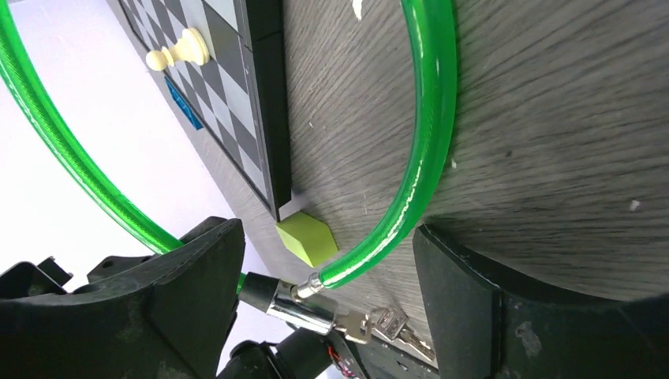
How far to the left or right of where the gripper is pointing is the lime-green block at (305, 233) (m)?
Left by 0.019 meters.
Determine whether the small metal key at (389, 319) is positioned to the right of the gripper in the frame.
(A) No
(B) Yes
(B)
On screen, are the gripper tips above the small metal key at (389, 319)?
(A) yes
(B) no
(A)
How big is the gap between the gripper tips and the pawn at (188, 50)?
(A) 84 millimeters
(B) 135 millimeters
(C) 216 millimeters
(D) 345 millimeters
(B)
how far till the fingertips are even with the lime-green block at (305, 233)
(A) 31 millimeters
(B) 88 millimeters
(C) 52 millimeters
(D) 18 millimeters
(C)
